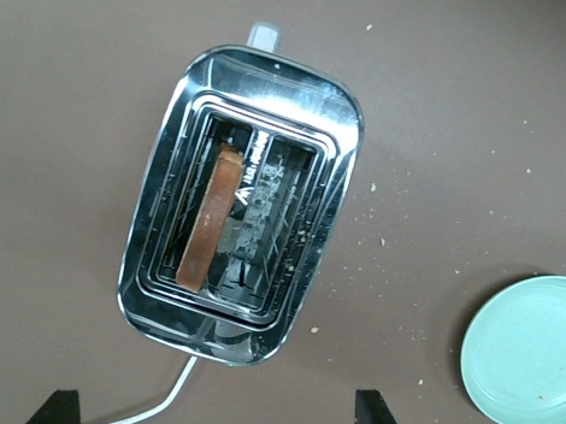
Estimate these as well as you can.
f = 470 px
I'd like the real length of the toaster at (245,230), please. (Unit: mm) A rough figure will do.
=> approximately 242 millimeters
Does the toaster at (245,230) stretch wider than 300 millimeters? Answer yes or no.
=> no
How far away from the viewer does the bread slice at (208,218) sit, in mm? A rough figure will do.
=> approximately 316 millimeters
